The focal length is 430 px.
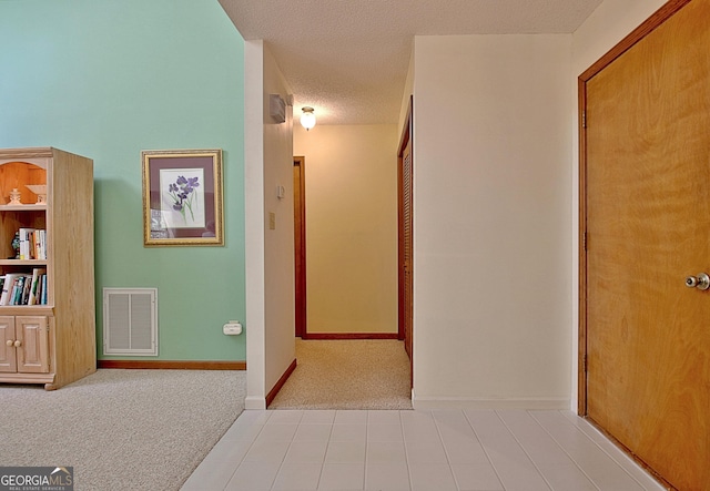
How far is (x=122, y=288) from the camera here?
146 inches

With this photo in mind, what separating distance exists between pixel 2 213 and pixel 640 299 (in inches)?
175

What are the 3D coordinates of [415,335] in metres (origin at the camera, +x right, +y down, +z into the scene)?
(0.39, 0.58, 2.74)

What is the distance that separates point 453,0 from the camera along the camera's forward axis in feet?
7.59

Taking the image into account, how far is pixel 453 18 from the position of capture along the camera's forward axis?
8.21 ft

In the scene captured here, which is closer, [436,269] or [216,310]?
[436,269]

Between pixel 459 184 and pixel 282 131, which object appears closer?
pixel 459 184

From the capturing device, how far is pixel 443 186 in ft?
8.94

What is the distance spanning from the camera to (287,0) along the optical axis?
2.33 m

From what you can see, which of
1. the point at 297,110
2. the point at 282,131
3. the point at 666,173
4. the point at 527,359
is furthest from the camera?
the point at 297,110

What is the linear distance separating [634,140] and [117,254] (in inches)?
152

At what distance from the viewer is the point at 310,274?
15.9ft

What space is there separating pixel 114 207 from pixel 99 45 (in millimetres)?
1434

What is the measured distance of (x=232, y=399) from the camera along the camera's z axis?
2.93 meters

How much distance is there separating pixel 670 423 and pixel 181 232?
3.51m

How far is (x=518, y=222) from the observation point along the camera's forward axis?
8.87 feet

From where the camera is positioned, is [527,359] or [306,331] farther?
[306,331]

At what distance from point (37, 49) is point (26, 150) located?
1.23 meters

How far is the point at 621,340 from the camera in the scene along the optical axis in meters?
2.18

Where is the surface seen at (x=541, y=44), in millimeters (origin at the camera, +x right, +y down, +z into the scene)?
(1184, -1271, 2693)

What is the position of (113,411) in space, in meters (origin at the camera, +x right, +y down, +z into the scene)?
(-1.56, 1.08, 2.75)

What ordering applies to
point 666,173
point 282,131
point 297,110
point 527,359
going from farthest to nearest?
1. point 297,110
2. point 282,131
3. point 527,359
4. point 666,173

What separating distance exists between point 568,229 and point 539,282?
1.23ft
